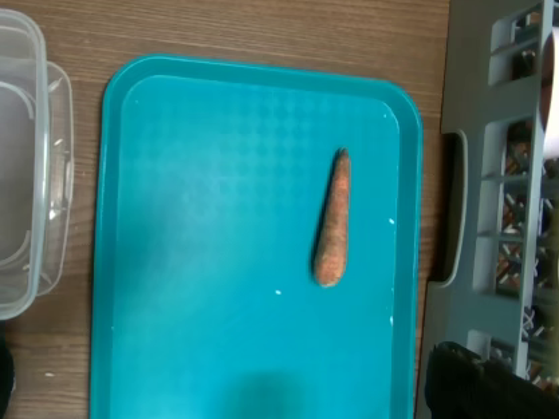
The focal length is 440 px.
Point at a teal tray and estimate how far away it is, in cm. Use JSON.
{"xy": [248, 358], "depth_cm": 39.6}
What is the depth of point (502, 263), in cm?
37.6
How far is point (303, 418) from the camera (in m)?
0.409
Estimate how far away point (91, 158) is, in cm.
36.7
